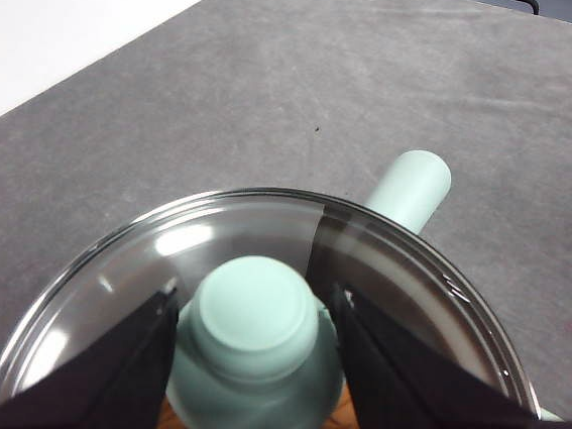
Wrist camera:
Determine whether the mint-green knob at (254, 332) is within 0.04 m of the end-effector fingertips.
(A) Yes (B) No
A

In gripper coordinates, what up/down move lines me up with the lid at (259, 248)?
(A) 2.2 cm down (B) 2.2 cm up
A

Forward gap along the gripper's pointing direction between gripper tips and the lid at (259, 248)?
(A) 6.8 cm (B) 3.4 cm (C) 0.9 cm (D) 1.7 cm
A

